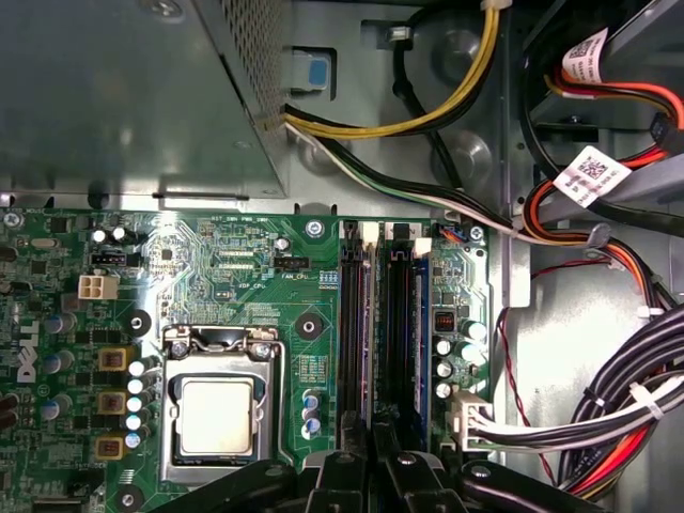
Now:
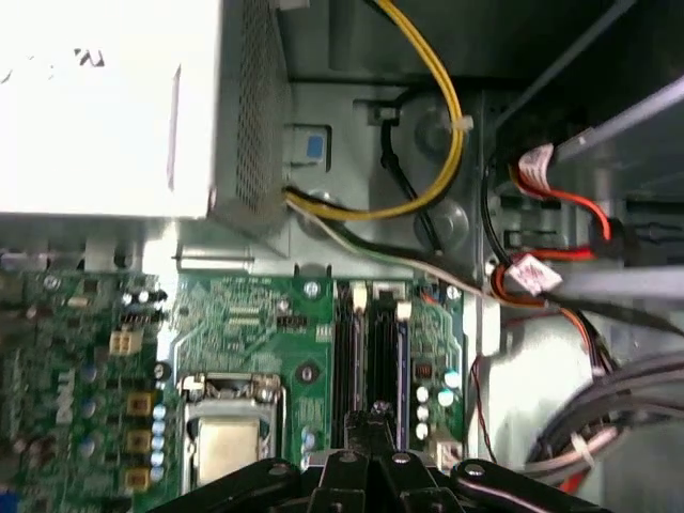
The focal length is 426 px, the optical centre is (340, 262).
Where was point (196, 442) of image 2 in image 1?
[179, 405]
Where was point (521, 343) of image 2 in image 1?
[552, 298]
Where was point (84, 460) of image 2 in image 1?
[49, 425]
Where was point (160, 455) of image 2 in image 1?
[137, 420]
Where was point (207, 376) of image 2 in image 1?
[193, 329]
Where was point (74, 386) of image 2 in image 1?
[38, 340]
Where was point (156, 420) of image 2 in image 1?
[133, 379]
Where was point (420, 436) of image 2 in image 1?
[441, 395]
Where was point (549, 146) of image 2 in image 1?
[603, 33]
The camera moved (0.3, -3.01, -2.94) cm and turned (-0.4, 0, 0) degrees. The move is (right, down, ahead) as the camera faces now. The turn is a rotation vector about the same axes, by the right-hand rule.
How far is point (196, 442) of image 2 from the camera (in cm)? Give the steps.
Same point in image 1: (179, 405)
Lens distortion: small
With the camera's turn undone = (179, 405) rotated by (0.4, 0, 0) degrees = (179, 402)
Shift in y = 402 - 442 = -40 px
Pixels from centre = 402 - 262 = 140 px
Depth = (focal length * move down - pixels from centre * move ahead) / shift = (426 * (-3.01) - 140 * (-2.94)) / (-40) = (-1282.26 - (-411.6)) / (-40) = -870.66 / (-40) = 21.8 cm
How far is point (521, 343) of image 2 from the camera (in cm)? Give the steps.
Same point in image 1: (552, 298)
Lens distortion: small
With the camera's turn undone = (552, 298) rotated by (0.4, 0, 0) degrees = (552, 295)
Shift in y = 295 - 343 = -48 px
Pixels from centre = 295 - 262 = 33 px
Depth = (focal length * move down - pixels from centre * move ahead) / shift = (426 * (-3.01) - 33 * (-2.94)) / (-48) = (-1282.26 - (-97.02)) / (-48) = -1185.24 / (-48) = 24.7 cm
